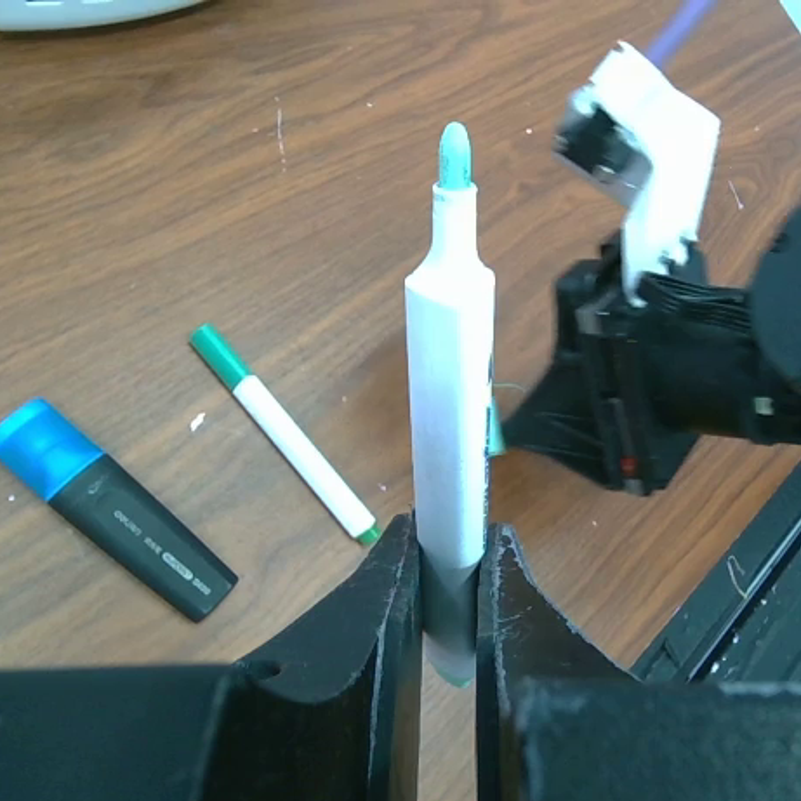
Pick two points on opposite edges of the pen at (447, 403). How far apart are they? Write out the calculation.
Physical size ≈ 1.2 cm
Edge pixels: (410, 403), (492, 403)
Size in pixels = 492 − 410 = 82 px
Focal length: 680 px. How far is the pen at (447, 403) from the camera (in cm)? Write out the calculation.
Distance = focal length × physical size / size in pixels = 680 × 1.2 / 82 = 10.0 cm
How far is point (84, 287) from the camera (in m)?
0.288
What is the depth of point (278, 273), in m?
0.330
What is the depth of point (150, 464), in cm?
28.1
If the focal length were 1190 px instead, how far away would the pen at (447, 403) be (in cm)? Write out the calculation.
Distance = focal length × physical size / size in pixels = 1190 × 1.2 / 82 = 17.4 cm
